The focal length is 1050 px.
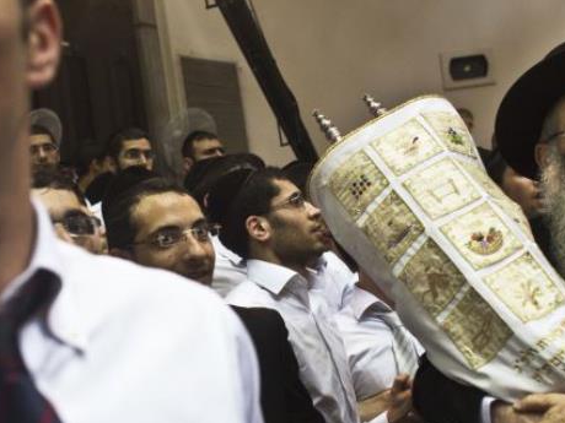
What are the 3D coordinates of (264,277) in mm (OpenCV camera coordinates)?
(-54, 201, 3161)

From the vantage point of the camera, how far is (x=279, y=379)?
2.27 m

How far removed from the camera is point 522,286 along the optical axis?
191 centimetres

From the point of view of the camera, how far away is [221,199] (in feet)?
12.6

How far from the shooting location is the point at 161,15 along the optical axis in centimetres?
874

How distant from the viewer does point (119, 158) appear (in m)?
5.54

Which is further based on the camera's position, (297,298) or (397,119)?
(297,298)

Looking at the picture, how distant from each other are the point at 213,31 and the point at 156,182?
6.28m

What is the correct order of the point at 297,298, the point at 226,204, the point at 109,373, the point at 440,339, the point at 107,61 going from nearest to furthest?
the point at 109,373 → the point at 440,339 → the point at 297,298 → the point at 226,204 → the point at 107,61

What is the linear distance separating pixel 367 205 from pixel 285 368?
0.53m

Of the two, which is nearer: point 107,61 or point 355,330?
point 355,330

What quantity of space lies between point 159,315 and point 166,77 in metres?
7.66

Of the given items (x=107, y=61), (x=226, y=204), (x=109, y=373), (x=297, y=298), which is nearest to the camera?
(x=109, y=373)

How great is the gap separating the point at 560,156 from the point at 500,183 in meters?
1.74

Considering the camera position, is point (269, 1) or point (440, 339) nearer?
point (440, 339)

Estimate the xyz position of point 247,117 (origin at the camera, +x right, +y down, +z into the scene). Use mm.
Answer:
(-310, -837, 9325)

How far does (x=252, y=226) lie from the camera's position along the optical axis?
3.43 m

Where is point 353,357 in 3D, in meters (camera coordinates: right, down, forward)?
(0.22, 0.45, 3.19)

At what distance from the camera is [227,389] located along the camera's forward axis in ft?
3.80

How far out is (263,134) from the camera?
936 centimetres

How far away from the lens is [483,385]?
1942 mm

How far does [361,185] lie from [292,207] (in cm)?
140

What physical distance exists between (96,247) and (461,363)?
1107 mm
